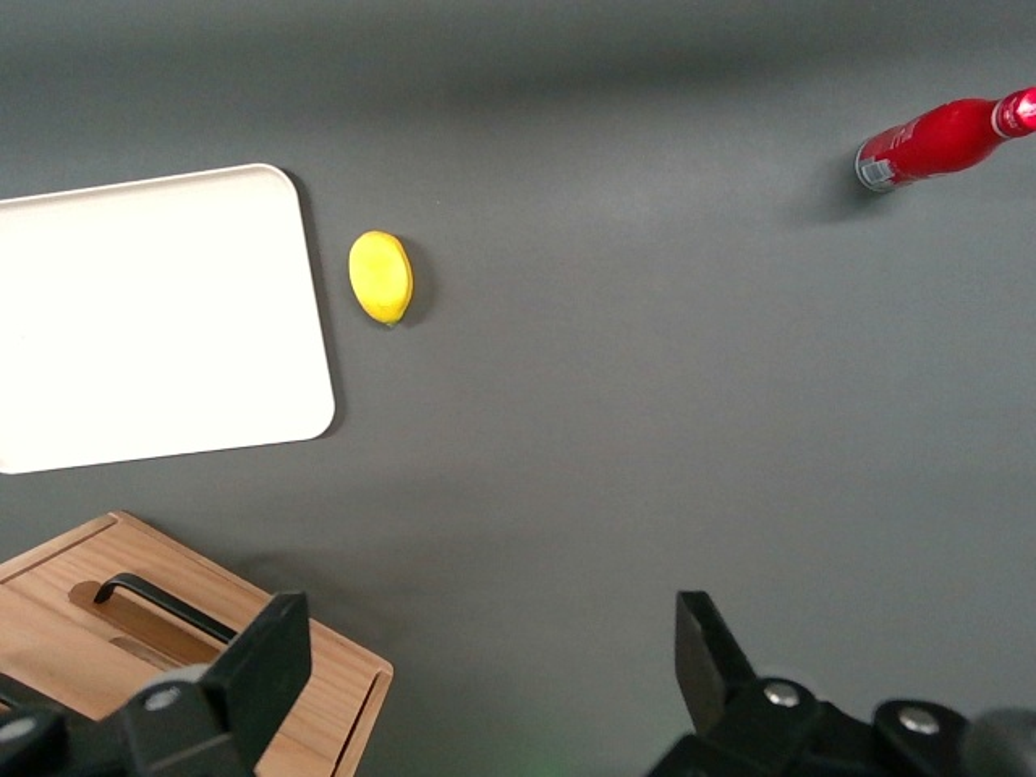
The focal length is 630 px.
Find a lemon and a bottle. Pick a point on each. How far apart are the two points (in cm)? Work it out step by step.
Lemon: at (382, 274), depth ≈ 57.3 cm
Bottle: at (936, 143), depth ≈ 46.1 cm
Gap across the image ≈ 44.5 cm
Depth gap = 57.3 - 46.1 = 11.2 cm
Straight-line distance = sqrt(gap across the image^2 + depth gap^2) = sqrt(44.5^2 + 11.2^2) = 45.9 cm
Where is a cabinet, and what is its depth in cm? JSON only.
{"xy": [195, 646], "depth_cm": 55.0}
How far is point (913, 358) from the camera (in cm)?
61.3
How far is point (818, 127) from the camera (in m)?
0.580
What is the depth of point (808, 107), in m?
0.577
